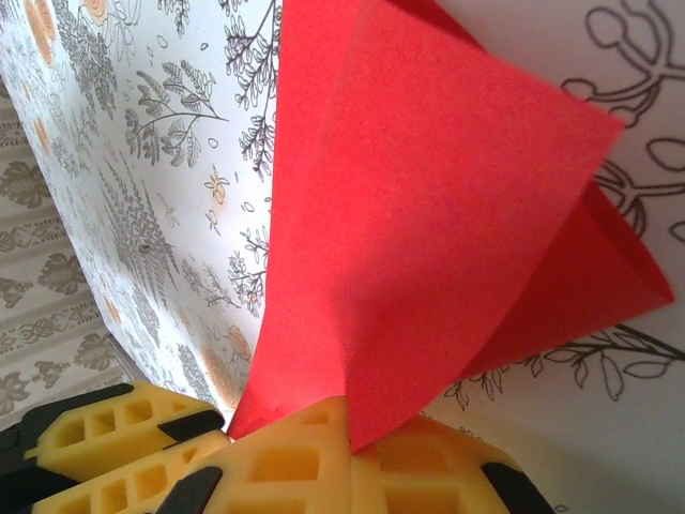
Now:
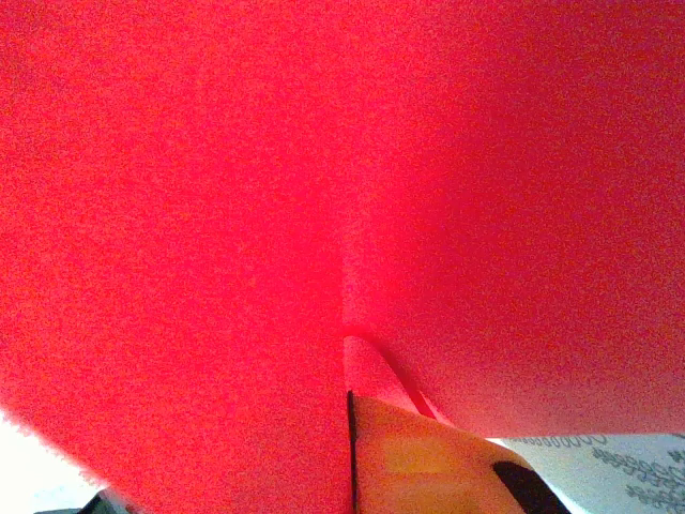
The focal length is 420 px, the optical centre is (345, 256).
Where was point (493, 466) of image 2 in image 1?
on the gripper
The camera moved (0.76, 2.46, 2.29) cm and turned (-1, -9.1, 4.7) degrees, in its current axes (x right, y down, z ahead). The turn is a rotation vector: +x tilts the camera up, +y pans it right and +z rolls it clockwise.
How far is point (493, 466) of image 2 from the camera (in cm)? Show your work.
Match in image 1: it moves with the camera, so can't triangulate
Estimated depth ≈ 6.1 cm
